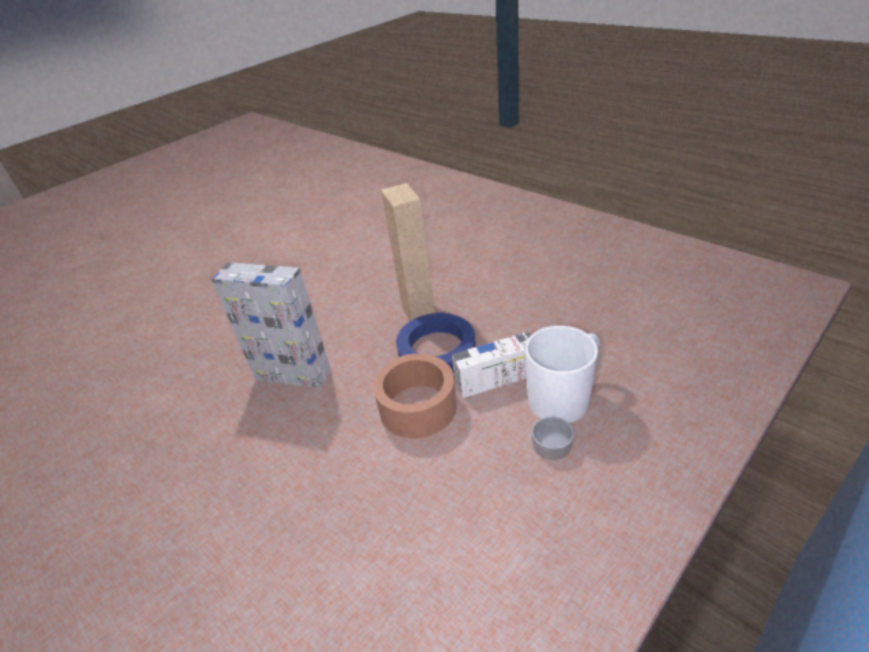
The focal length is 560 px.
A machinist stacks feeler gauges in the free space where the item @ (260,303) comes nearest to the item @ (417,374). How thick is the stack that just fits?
~93 mm

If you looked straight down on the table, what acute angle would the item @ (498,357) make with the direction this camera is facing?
~77°

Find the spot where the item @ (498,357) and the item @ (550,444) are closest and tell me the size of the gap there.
~86 mm

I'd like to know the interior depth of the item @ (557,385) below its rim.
~86 mm

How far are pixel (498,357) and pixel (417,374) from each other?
~111 mm

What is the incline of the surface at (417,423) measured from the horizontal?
~90°

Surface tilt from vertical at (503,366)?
~0°

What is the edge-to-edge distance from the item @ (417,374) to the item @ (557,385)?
~88 mm

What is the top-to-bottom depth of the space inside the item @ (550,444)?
~17 mm

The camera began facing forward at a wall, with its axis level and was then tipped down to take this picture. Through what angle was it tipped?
~39°

